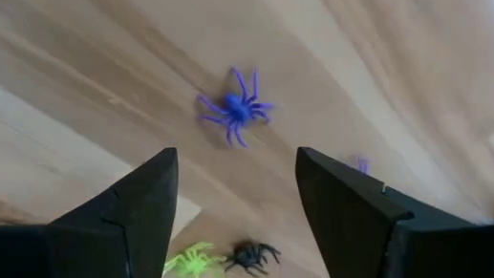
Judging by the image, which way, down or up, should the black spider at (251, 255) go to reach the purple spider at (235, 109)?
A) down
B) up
B)

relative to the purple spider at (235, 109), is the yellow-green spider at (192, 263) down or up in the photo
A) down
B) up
A)

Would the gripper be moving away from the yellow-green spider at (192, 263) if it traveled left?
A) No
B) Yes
A)

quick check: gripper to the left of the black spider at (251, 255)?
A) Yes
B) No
A)

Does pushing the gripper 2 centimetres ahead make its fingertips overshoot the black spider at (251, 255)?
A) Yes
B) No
B)

